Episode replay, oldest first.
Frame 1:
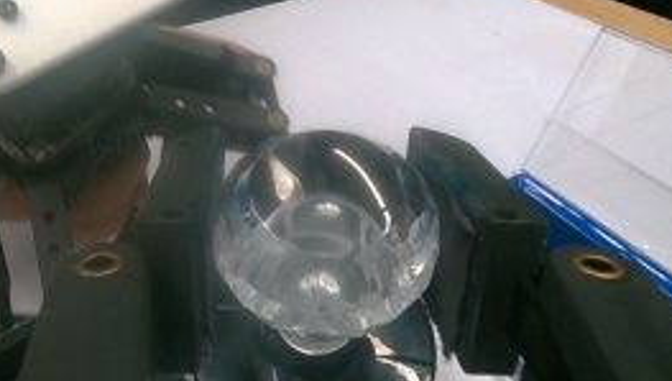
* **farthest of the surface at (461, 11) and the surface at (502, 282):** the surface at (461, 11)
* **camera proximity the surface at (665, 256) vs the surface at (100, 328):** the surface at (100, 328)
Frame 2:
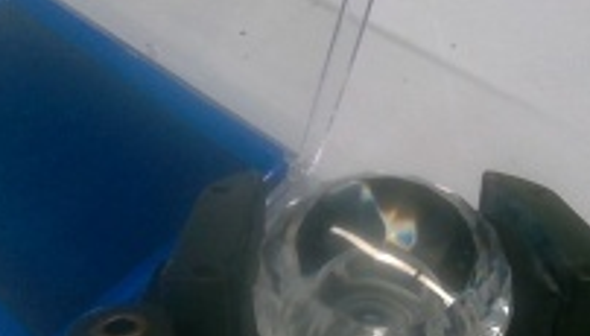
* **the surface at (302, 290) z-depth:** 7.4cm
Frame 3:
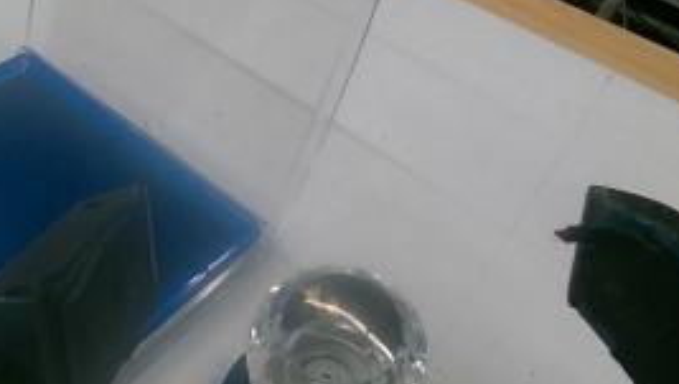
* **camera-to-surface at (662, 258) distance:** 7.7cm
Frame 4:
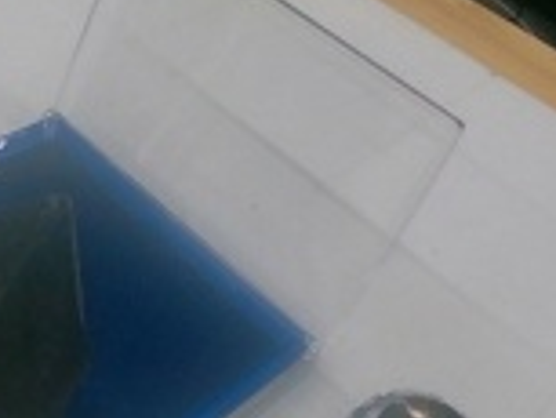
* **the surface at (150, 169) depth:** 29.0cm
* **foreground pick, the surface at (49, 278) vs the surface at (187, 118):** the surface at (49, 278)
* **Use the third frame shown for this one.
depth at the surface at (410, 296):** 19.6cm
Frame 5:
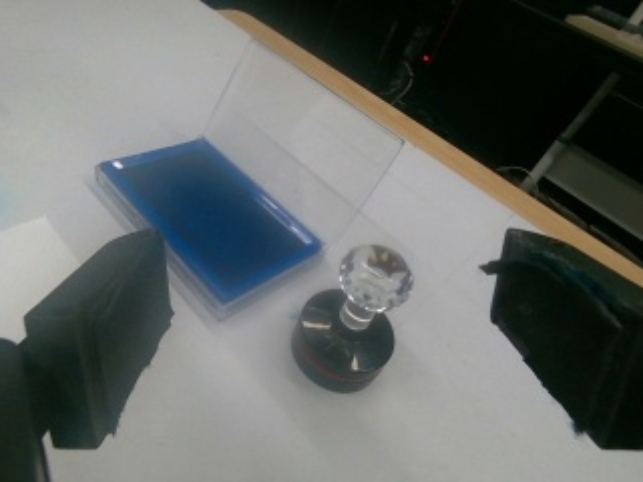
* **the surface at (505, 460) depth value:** 23.4cm
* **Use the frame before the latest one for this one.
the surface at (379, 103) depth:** 23.4cm
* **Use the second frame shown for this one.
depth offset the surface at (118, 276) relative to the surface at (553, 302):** 7.5cm
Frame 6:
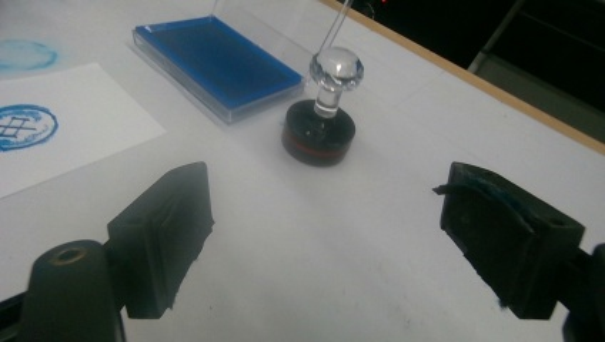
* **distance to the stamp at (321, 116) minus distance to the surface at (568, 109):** -119.6cm
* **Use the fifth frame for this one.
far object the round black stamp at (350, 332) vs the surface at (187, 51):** the surface at (187, 51)
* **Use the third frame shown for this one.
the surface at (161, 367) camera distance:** 16.4cm
